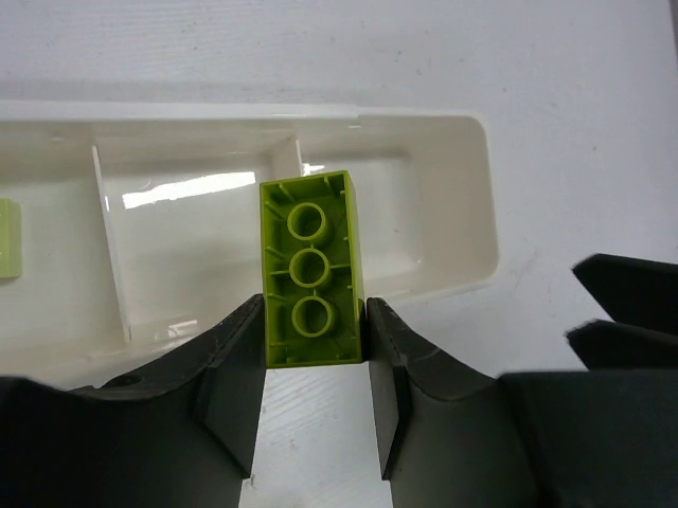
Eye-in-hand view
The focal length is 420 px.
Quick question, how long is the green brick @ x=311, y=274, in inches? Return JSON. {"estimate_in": 2.5}
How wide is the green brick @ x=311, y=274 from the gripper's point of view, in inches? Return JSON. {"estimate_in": 1.3}
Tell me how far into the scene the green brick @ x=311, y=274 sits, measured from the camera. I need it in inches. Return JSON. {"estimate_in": 5.8}
